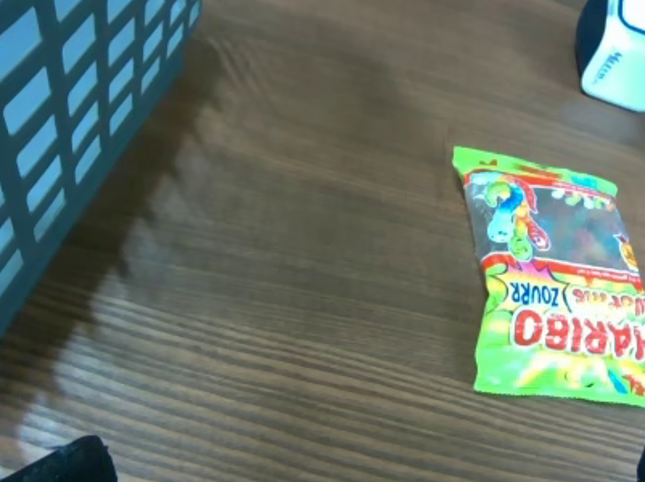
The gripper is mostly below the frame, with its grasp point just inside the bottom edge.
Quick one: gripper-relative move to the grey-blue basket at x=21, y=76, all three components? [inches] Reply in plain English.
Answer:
Should be 4.7 inches left, 2.3 inches up and 4.4 inches forward.
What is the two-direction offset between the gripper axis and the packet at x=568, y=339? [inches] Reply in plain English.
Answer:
Aligning the claw with the packet at x=568, y=339 in the end effector's frame takes 4.5 inches right and 4.0 inches down.
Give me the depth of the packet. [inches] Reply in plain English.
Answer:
About 12.5 inches.
